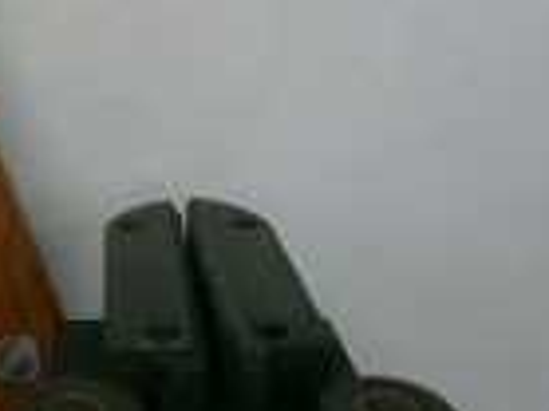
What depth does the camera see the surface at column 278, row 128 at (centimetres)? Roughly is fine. It's about 12 centimetres away.
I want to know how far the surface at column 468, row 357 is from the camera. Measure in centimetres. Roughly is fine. Looks like 12 centimetres.
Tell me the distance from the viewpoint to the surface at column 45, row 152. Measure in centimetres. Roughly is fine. It's about 11 centimetres away.
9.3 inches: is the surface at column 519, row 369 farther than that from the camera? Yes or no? no
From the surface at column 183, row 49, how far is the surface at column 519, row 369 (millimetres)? Straight line: 62 millimetres.
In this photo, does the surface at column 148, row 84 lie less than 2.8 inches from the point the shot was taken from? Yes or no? no
